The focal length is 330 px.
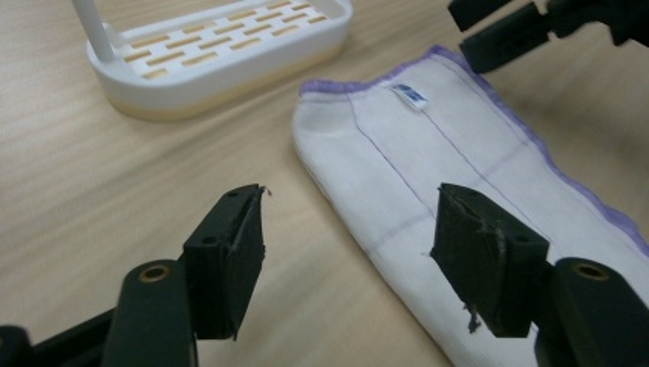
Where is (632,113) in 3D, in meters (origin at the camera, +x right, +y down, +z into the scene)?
(0.242, -0.055, 0.259)

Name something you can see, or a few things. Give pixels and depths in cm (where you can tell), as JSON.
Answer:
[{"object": "cloth", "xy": [427, 167], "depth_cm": 18.5}, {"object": "rack", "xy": [222, 52]}]

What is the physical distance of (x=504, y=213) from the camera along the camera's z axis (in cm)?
8.1

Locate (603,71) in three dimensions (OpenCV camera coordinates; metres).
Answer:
(0.245, -0.099, 0.290)

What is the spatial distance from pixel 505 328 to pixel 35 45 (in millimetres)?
264

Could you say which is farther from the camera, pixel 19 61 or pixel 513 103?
pixel 513 103

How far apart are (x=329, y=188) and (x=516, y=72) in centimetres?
20.2

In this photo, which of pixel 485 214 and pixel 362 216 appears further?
pixel 362 216

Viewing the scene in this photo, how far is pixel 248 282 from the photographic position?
0.085 meters

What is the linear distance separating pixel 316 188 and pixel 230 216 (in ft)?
0.298

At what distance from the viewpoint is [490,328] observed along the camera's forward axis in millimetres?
76

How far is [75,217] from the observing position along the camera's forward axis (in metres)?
0.140

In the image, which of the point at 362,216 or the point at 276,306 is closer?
the point at 276,306

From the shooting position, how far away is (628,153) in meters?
0.231

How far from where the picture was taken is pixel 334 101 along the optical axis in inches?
7.56

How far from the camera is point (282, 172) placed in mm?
171

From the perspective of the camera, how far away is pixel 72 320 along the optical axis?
119 mm

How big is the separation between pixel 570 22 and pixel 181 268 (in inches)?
8.03
